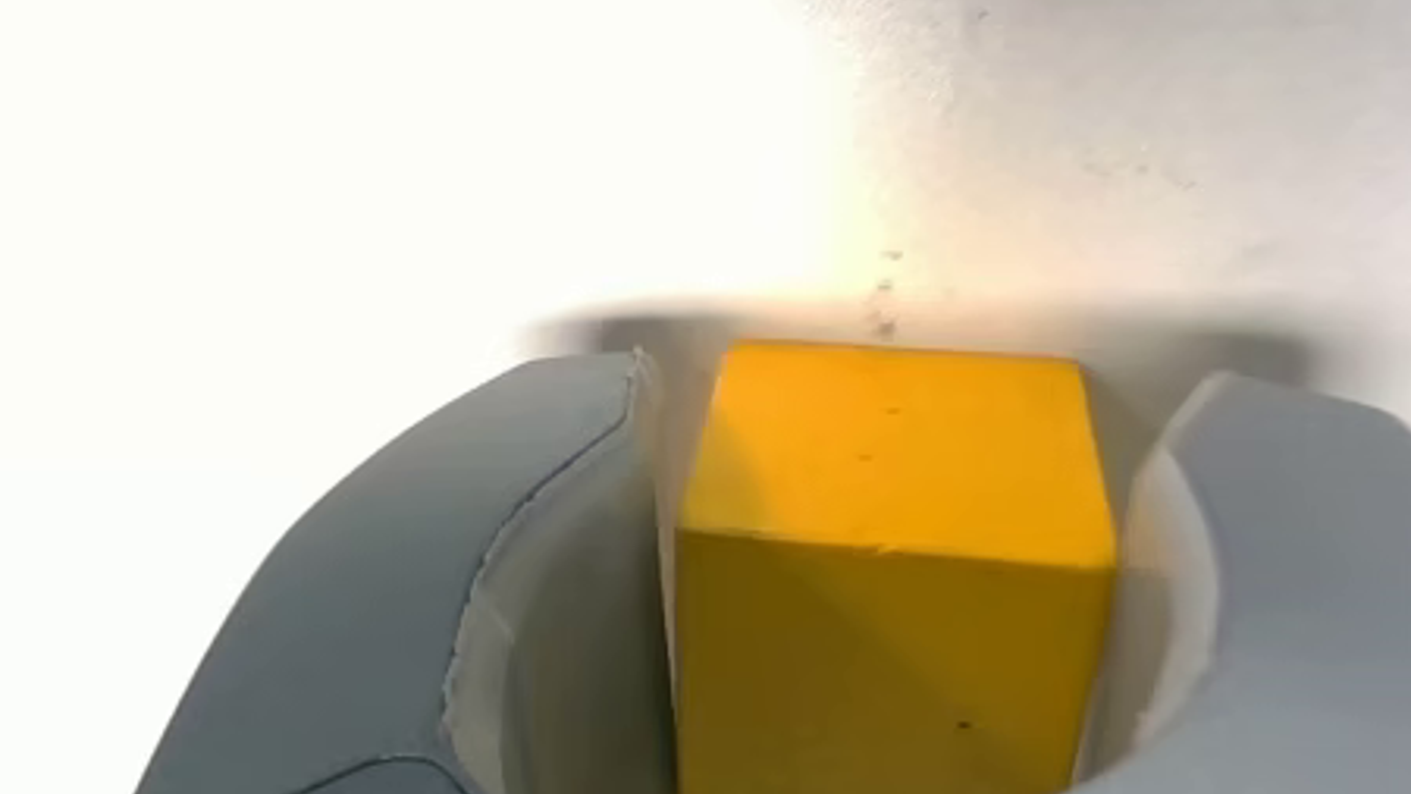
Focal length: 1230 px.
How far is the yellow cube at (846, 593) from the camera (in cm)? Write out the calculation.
Actual span: about 3.9 cm
Edge pixels: (676, 583), (1107, 610)
Span in pixels = sqrt((1107 - 676)^2 + (610 - 583)^2) = 432 px
Distance = focal length * actual span / span in pixels = 1230 * 3.9 / 432 = 11.1 cm
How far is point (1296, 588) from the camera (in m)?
0.08
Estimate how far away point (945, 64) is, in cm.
12.4
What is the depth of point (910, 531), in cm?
11.2
